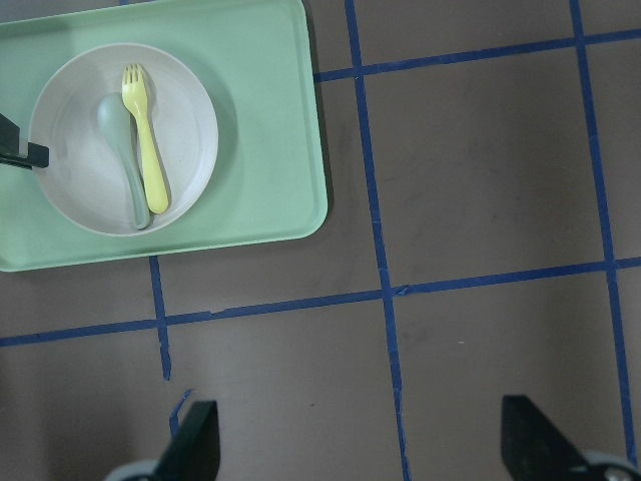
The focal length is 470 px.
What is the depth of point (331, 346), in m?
0.499
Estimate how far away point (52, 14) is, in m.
0.505
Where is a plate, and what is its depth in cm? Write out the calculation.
Location: (83, 180)
Endpoints: (124, 43), (124, 234)
Span in the image = 234 - 43 = 191 px
Physical span ~ 19.9 cm
Distance = focal length * physical span / span in the image = 470 * 19.9 / 191 = 49.0 cm
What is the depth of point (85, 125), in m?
0.505
